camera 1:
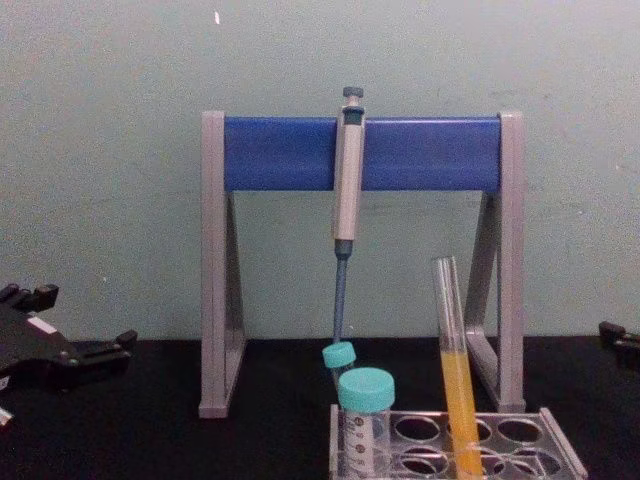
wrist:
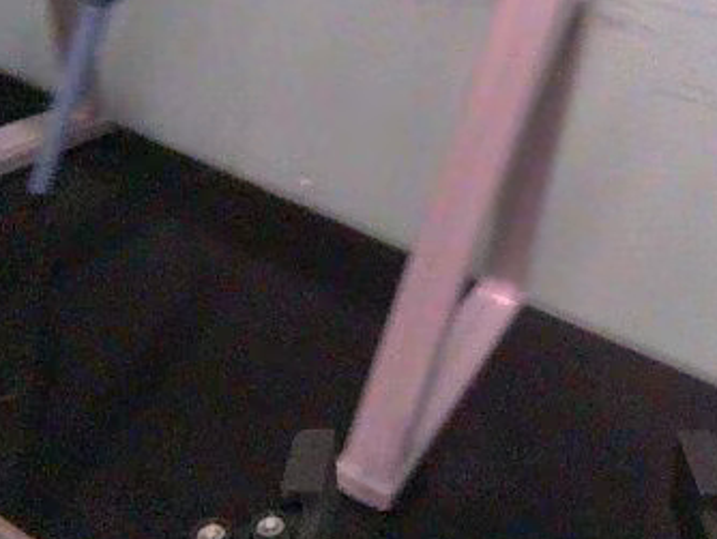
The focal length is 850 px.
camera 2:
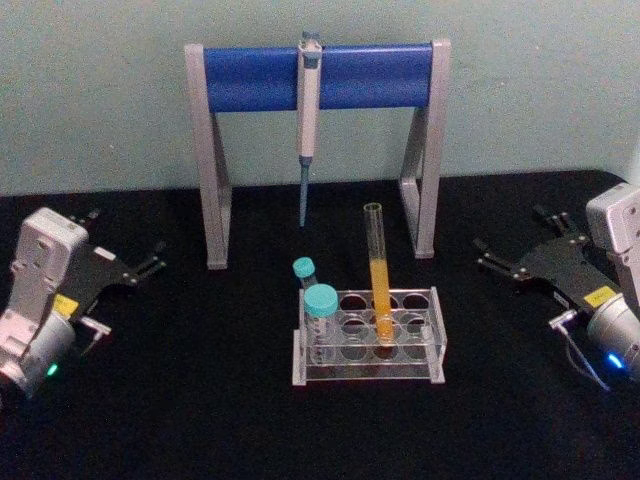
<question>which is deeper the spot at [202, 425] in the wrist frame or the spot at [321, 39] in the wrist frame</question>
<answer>The spot at [321, 39] in the wrist frame</answer>
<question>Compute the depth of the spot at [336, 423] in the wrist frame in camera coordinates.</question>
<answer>37.1 centimeters</answer>
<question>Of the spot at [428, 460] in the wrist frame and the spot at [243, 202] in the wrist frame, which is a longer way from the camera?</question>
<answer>The spot at [243, 202] in the wrist frame</answer>
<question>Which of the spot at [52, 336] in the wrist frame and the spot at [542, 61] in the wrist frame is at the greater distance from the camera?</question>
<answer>The spot at [52, 336] in the wrist frame</answer>
